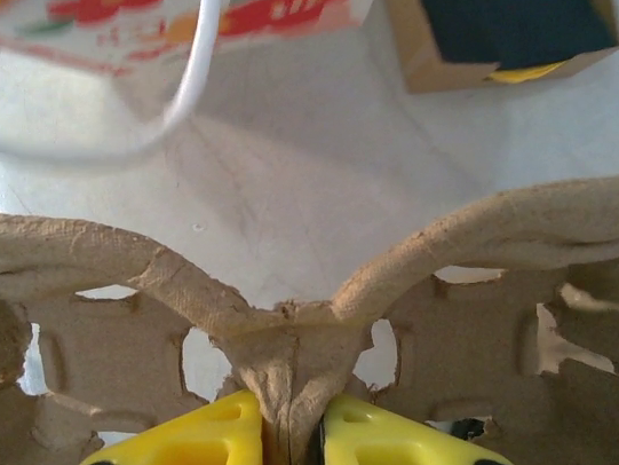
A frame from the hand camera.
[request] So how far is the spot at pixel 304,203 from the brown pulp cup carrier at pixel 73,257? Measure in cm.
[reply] 32.3 cm.
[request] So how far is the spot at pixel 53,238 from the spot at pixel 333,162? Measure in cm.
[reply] 34.7 cm.
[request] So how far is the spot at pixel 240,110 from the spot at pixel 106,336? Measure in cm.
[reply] 31.5 cm.
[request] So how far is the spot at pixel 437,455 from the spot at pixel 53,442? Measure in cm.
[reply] 10.1 cm.
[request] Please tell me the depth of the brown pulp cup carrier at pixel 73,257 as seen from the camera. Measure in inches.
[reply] 2.9 in.
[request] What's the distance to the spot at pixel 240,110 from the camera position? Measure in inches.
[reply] 15.4 in.
